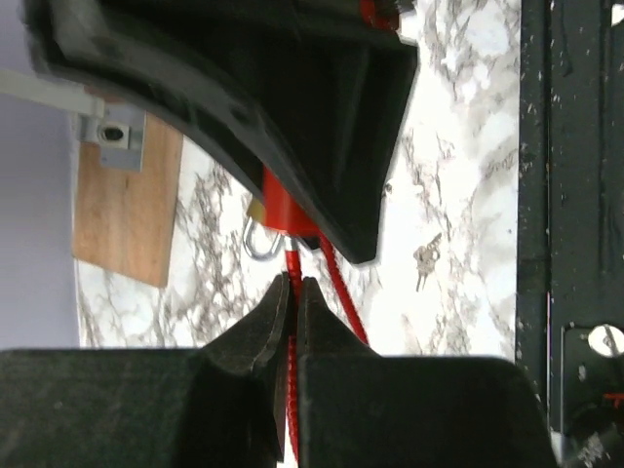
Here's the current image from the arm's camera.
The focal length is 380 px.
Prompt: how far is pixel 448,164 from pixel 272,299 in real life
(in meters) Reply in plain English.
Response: In the real scene, pixel 272,299 and pixel 448,164 are separated by 0.350 meters, point to point.

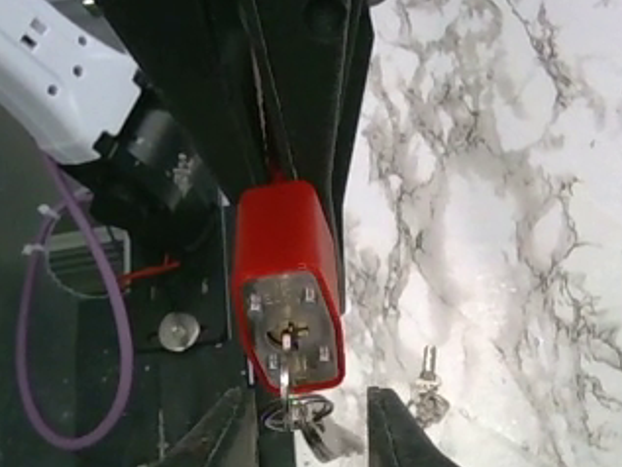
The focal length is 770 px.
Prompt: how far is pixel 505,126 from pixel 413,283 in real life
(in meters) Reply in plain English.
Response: In the real scene, pixel 413,283 and pixel 505,126 are separated by 0.146 meters, point to point.

